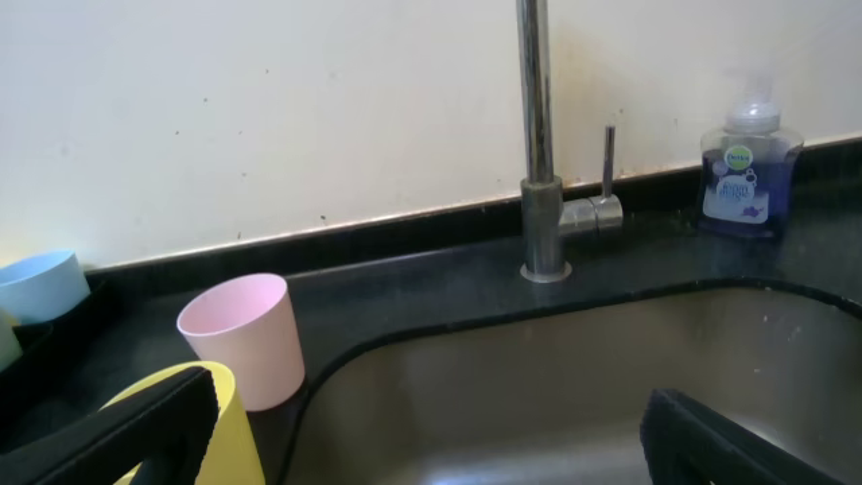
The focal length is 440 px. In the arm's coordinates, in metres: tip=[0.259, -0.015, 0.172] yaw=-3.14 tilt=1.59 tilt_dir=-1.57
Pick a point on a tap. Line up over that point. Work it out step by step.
Tap: pixel (538, 135)
Going straight down, the gripper lands: below the picture
Gap right in the picture: about 0.084 m
Gap up in the picture: about 0.320 m
Picture right, in the arm's axes = (cos(yaw), sin(yaw)) = (cos(-3.14), sin(-3.14)) = (-1.000, -0.002)
Picture up, in the arm's axes = (-sin(yaw), cos(yaw)) = (0.002, -1.000)
Move = gap right * picture right + gap up * picture up = 0.084 * (-1.000, -0.002) + 0.320 * (0.002, -1.000) = (-0.083, -0.320) m
New position = tip + move = (0.259, -0.015) + (-0.083, -0.320) = (0.176, -0.335) m
Distance to move = sqrt((-0.083)^2 + (-0.320)^2) = 0.331 m
Already lined up (within 0.02 m)? 0.331 >= 0.02, so no
